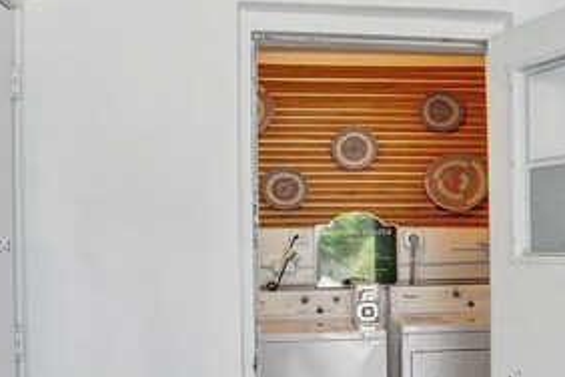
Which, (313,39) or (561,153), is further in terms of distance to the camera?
(313,39)

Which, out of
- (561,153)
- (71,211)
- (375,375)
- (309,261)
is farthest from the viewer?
(309,261)

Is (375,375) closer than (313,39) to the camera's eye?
No

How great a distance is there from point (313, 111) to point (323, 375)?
1.75 m

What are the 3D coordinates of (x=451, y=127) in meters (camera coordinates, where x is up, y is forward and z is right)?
(0.39, 3.63, 1.11)

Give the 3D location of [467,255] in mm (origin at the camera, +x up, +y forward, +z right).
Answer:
(-406, 3319, 1128)

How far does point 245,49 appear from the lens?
2.08m

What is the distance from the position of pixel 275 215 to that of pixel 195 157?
5.76ft

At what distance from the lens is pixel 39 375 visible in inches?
76.6

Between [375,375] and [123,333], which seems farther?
[375,375]

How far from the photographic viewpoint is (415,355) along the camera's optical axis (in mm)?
2714

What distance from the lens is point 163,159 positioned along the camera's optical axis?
1.99 metres

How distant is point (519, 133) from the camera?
5.86 feet

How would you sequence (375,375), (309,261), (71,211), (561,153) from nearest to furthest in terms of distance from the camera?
1. (561,153)
2. (71,211)
3. (375,375)
4. (309,261)

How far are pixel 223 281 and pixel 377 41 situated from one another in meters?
1.00

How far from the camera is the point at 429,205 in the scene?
11.9ft

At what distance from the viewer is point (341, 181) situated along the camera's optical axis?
369cm

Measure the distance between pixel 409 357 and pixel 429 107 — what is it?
66.8 inches

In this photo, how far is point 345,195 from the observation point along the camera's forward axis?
12.0 feet

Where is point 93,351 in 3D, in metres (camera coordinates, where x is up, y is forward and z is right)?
(-0.53, 1.95, -0.59)

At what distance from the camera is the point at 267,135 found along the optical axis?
12.4 ft

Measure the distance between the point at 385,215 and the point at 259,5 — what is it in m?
1.93

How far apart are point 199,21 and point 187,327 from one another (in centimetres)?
100
